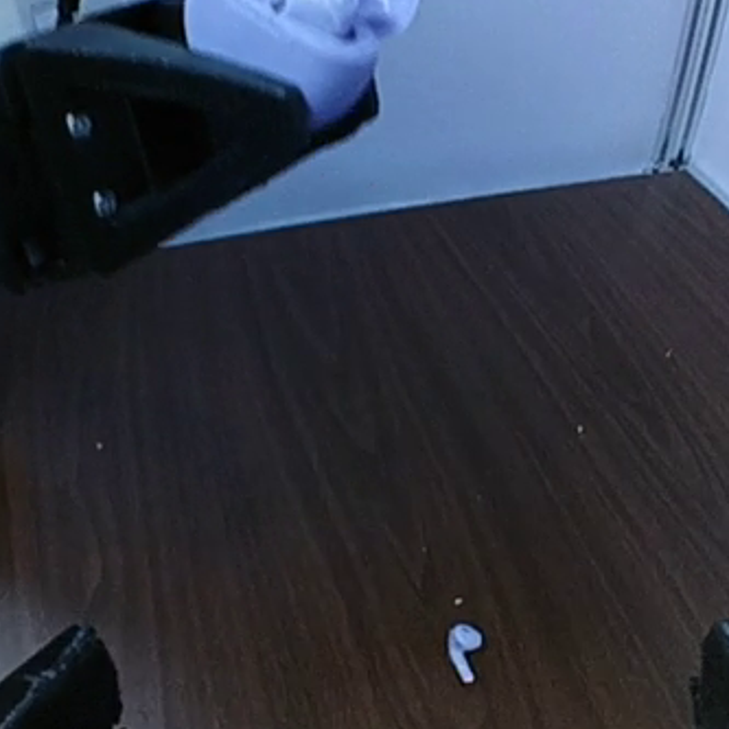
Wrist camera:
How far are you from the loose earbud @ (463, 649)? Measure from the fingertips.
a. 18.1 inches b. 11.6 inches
b
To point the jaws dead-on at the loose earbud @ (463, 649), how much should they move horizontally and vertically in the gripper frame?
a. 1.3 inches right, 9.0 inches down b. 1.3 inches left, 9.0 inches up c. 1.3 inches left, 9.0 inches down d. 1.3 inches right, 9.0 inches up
a
